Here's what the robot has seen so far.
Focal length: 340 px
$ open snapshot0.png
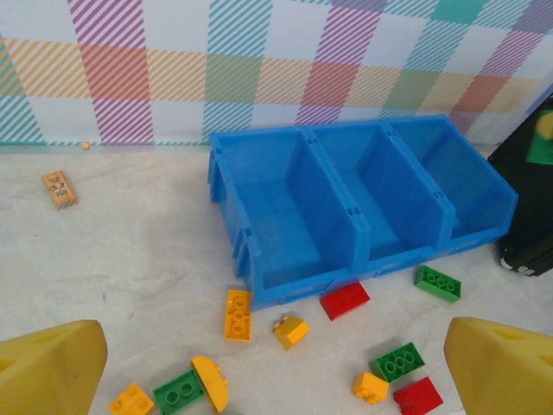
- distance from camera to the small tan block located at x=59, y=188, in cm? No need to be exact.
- Roughly 49 cm from the viewpoint.
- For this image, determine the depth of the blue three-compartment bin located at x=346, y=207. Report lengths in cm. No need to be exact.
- About 45 cm from the camera.
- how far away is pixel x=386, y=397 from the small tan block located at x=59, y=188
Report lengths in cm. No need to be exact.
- Somewhere around 53 cm.
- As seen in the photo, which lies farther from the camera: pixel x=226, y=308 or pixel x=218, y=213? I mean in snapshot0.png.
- Pixel x=218, y=213 sits farther back.
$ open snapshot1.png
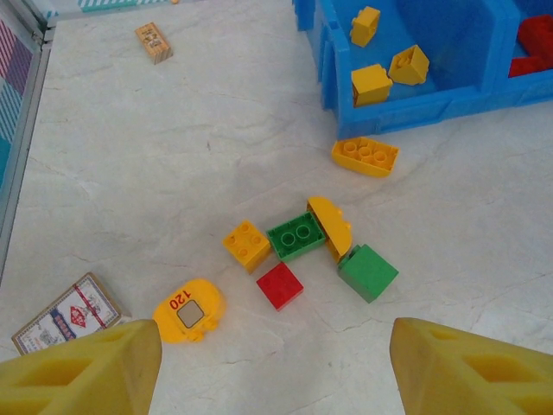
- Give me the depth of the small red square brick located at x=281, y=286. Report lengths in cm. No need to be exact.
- The small red square brick located at x=281, y=286 sits about 31 cm away.
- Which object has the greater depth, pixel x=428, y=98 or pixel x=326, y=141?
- Pixel x=326, y=141 is the more distant one.
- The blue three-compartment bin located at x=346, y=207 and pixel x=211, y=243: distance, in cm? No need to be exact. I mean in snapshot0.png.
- The distance is about 20 cm.
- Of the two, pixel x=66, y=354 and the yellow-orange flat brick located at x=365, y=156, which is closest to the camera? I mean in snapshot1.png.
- Pretty sure it's pixel x=66, y=354.
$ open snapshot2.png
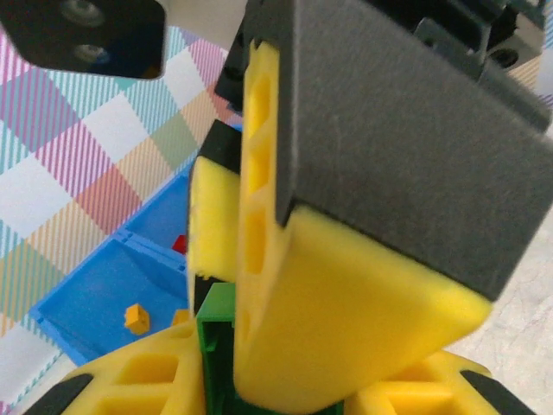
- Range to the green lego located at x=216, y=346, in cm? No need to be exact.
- 8 cm or so.
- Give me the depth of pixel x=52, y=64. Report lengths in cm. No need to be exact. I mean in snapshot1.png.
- The camera is 47 cm from pixel x=52, y=64.
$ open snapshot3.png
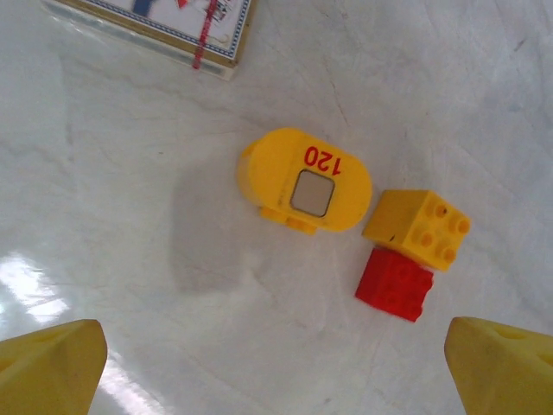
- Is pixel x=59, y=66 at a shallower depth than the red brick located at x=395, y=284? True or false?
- True
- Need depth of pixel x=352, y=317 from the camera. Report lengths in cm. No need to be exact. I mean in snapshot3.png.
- 20 cm from the camera.
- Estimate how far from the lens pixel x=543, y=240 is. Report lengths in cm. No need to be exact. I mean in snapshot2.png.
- It's about 42 cm away.
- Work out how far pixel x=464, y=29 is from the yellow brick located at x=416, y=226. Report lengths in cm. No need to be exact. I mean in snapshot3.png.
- About 14 cm, straight-line.
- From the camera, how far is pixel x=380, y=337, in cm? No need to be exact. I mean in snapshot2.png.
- About 5 cm from the camera.
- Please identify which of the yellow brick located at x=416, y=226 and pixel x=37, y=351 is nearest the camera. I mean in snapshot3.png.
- Looks like pixel x=37, y=351.
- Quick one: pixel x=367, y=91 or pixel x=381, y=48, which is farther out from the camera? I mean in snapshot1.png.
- That's pixel x=381, y=48.
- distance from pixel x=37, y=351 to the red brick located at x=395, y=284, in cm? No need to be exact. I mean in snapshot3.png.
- Close to 16 cm.
